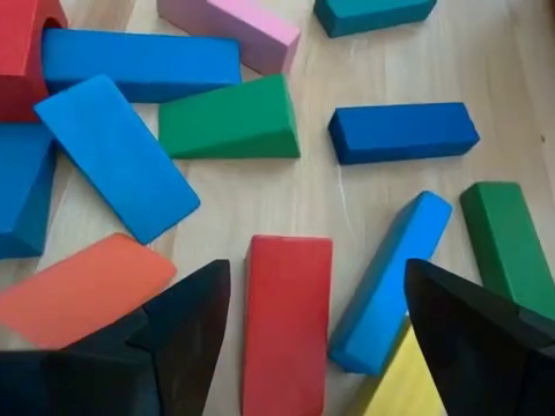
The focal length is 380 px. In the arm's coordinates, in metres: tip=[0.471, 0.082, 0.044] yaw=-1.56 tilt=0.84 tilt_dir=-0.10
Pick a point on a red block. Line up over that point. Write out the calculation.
Red block: at (288, 260)
Going straight down, the gripper lands at: (303, 293)
Error right in the image ~ -0.006 m
Error up in the image ~ 0.010 m
Image right, in the arm's axes = (cos(yaw), sin(yaw)) = (cos(-1.56), sin(-1.56)) = (0.011, -1.000)
Image up, in the arm's axes = (-sin(yaw), cos(yaw)) = (1.000, 0.011)
Move = error right * image right + error up * image up = -0.006 * (0.011, -1.000) + 0.010 * (1.000, 0.011) = (0.010, 0.006) m
Goal = tip + move = (0.471, 0.082) + (0.010, 0.006) = (0.481, 0.088) m
Distance to move = sqrt(0.010**2 + 0.006**2) = 0.012 m
Already lined up (within 0.02 m)? 0.012 < 0.02, so yes
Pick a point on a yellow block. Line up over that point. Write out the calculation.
Yellow block: at (399, 394)
Going straight down, the gripper lands at: (303, 293)
Error right in the image ~ 0.035 m
Error up in the image ~ -0.032 m
Image right, in the arm's axes = (cos(yaw), sin(yaw)) = (cos(-1.56), sin(-1.56)) = (0.011, -1.000)
Image up, in the arm's axes = (-sin(yaw), cos(yaw)) = (1.000, 0.011)
Move = error right * image right + error up * image up = 0.035 * (0.011, -1.000) + (-0.032) * (1.000, 0.011) = (-0.032, -0.035) m
Goal = tip + move = (0.471, 0.082) + (-0.032, -0.035) = (0.439, 0.047) m
Distance to move = sqrt((-0.032)**2 + (-0.035)**2) = 0.047 m
Already lined up (within 0.02 m)? 0.047 >= 0.02, so no
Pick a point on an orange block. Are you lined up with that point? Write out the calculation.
Orange block: at (88, 290)
Going straight down, the gripper lands at: (303, 293)
Error right in the image ~ -0.070 m
Error up in the image ~ -0.003 m
Image right, in the arm's axes = (cos(yaw), sin(yaw)) = (cos(-1.56), sin(-1.56)) = (0.011, -1.000)
Image up, in the arm's axes = (-sin(yaw), cos(yaw)) = (1.000, 0.011)
Move = error right * image right + error up * image up = -0.070 * (0.011, -1.000) + (-0.003) * (1.000, 0.011) = (-0.004, 0.070) m
Goal = tip + move = (0.471, 0.082) + (-0.004, 0.070) = (0.467, 0.152) m
Distance to move = sqrt((-0.004)**2 + 0.070**2) = 0.070 m
Lined up (within 0.02 m)? 0.070 >= 0.02, so no
